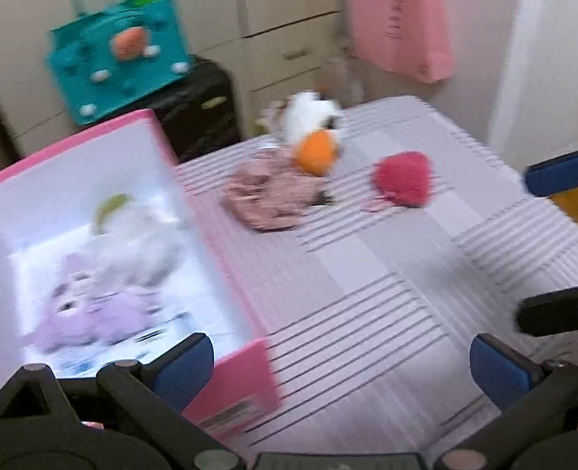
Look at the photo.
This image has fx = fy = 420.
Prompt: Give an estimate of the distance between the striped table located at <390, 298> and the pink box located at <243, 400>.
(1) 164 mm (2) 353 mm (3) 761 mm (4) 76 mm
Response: 1

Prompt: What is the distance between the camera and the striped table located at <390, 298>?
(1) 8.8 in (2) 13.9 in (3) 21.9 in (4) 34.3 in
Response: 2

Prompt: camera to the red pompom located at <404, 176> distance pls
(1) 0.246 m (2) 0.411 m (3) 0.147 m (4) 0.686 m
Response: 2

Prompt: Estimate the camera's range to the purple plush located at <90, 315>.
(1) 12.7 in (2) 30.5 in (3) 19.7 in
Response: 1

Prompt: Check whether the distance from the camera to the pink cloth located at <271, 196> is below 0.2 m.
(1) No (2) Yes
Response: 1

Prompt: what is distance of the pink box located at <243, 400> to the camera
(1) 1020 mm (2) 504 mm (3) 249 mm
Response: 3

